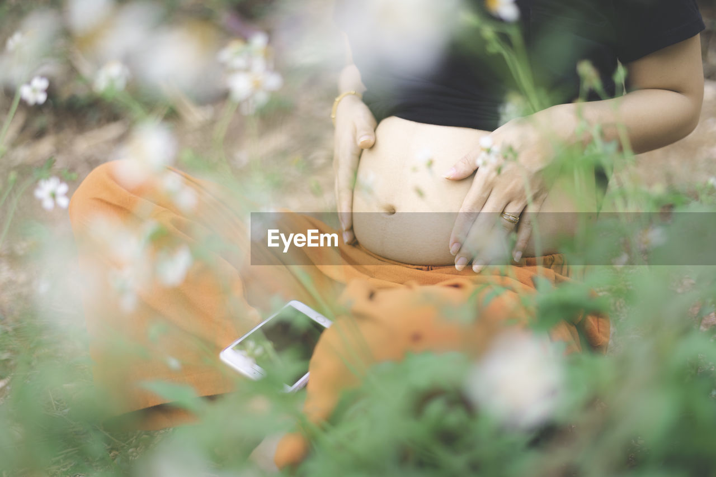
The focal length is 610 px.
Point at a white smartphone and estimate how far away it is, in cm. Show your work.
Pixel: (279, 346)
Edges: (235, 368), (329, 319)
Size in the image = sqrt((329 - 235)^2 + (368 - 319)^2) = 106 px
Real size: about 11.7 cm
Distance = focal length * real size / size in the image = 610 * 11.7 / 106 = 67.3 cm
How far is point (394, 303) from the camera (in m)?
0.579
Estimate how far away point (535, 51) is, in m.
0.770
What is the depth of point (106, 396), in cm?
66.9
